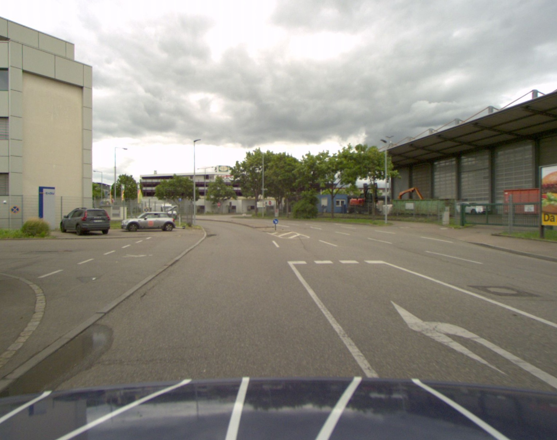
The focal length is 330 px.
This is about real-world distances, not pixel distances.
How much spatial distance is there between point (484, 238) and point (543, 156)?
25.3 m

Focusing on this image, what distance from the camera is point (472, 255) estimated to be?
11.9 metres

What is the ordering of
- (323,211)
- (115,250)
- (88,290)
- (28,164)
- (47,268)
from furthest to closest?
(323,211), (28,164), (115,250), (47,268), (88,290)

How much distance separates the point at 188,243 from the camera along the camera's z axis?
16105 mm

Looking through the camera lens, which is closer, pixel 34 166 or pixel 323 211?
pixel 34 166

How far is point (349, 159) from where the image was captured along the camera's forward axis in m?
40.2

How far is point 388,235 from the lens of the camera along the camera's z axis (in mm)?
19354

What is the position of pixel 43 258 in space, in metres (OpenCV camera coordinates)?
(-8.34, 1.38, 10.97)

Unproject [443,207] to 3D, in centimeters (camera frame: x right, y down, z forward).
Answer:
(1623, -131, 3481)

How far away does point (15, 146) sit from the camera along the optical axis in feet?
70.7

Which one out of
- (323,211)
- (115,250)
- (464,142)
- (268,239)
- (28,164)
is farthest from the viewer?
(323,211)

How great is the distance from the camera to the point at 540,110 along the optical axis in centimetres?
2902

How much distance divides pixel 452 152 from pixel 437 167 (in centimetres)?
392

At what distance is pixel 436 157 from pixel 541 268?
144ft

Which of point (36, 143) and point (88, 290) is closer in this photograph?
point (88, 290)

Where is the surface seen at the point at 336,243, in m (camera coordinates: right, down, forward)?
(2.45, 1.00, 14.76)

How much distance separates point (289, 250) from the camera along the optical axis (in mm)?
12192

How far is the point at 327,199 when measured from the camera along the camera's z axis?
54770 mm

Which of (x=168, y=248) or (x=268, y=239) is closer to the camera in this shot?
(x=168, y=248)

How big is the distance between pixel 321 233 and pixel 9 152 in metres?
22.3

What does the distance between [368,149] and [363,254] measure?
25.0 meters

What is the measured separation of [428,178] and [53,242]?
49179 mm

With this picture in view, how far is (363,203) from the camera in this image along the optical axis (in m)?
44.0
